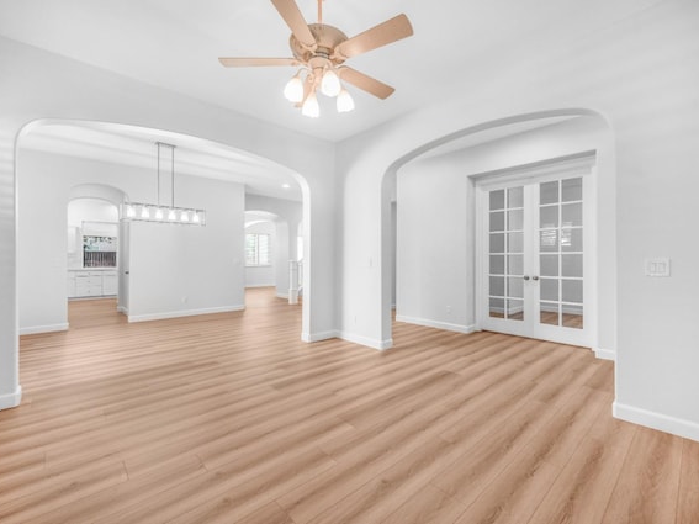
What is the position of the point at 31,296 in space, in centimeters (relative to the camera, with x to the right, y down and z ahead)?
(-525, 57, 545)

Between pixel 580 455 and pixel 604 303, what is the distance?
2700mm

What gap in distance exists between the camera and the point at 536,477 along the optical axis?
5.82 ft

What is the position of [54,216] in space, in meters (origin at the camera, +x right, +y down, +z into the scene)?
(-5.04, -0.78, 5.63)

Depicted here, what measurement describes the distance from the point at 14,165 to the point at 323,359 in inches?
134

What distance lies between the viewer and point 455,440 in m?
2.15

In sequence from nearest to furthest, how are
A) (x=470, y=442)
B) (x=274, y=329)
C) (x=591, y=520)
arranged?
(x=591, y=520)
(x=470, y=442)
(x=274, y=329)

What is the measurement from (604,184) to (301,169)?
389 cm

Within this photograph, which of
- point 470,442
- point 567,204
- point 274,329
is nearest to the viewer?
point 470,442

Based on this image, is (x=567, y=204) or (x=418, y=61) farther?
(x=567, y=204)

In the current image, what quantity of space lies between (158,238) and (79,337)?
2.31 m

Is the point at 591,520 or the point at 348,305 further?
the point at 348,305

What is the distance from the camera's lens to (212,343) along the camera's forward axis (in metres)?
4.76

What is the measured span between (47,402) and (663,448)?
4.69m

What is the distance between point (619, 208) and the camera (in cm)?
243

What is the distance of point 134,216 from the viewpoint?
204 inches

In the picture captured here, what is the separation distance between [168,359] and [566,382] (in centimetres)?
447

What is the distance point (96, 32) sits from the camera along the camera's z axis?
2.64 m

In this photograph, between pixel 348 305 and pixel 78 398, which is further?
pixel 348 305

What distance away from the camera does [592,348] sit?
4.26m

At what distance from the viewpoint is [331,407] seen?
8.74ft

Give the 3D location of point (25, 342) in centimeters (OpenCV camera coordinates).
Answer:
(-474, 117, 482)

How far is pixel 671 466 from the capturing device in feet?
6.11
